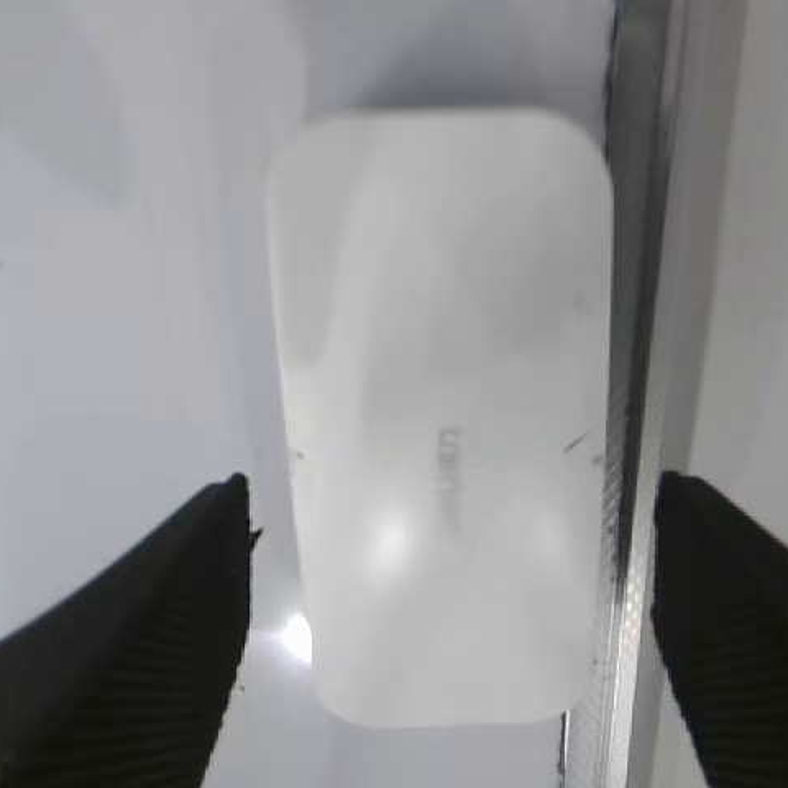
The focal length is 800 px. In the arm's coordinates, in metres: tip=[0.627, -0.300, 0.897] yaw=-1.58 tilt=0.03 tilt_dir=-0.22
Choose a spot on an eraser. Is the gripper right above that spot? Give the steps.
Eraser: at (440, 411)
Going straight down, the gripper lands at: (446, 438)
Gap right in the picture ≈ -0.001 m
Gap up in the picture ≈ 0.006 m
Picture right, in the arm's axes = (cos(yaw), sin(yaw)) = (cos(-1.58), sin(-1.58)) = (-0.009, -1.000)
Picture up, in the arm's axes = (-sin(yaw), cos(yaw)) = (1.000, -0.009)
Move = gap right · picture right + gap up · picture up = -0.001 · (-0.009, -1.000) + 0.006 · (1.000, -0.009) = (0.006, 0.001) m
New position = tip + move = (0.627, -0.300) + (0.006, 0.001) = (0.633, -0.299) m
Distance to move = √(0.006² + 0.001²) = 0.006 m
Lined up (within 0.02 m)? 0.006 < 0.02, so yes
